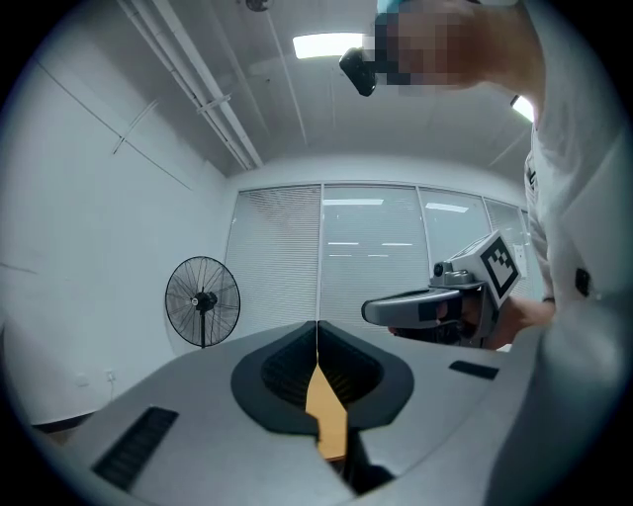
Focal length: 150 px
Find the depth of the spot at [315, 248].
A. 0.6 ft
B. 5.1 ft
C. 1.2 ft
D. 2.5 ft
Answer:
B.
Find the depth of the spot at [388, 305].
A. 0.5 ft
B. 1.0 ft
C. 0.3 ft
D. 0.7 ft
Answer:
A.
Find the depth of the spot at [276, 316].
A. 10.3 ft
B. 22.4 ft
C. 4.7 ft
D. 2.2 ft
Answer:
C.
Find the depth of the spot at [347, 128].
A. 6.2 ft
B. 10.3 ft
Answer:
A.
